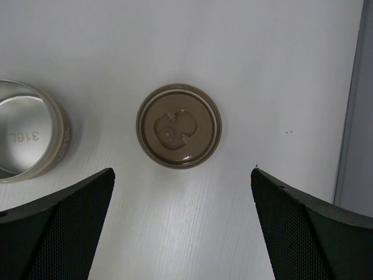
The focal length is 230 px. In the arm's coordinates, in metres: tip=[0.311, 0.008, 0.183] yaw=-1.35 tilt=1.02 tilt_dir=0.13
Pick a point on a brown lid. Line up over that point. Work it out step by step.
Brown lid: pixel (179, 125)
Going straight down, the gripper lands at: (164, 173)
Gap right in the image ≈ 0.019 m
Gap up in the image ≈ 0.064 m
Image right, in the arm's axes = (cos(yaw), sin(yaw)) = (cos(-1.35), sin(-1.35)) = (0.219, -0.976)
Image up, in the arm's axes = (-sin(yaw), cos(yaw)) = (0.976, 0.219)
Move = gap right · image right + gap up · image up = 0.019 · (0.219, -0.976) + 0.064 · (0.976, 0.219) = (0.067, -0.005) m
Target = tip + move = (0.311, 0.008) + (0.067, -0.005) = (0.378, 0.003) m
Distance to move = √(0.067² + (-0.005)²) = 0.067 m
Lined up before moving (within 0.02 m)? 0.067 ≥ 0.02, so no
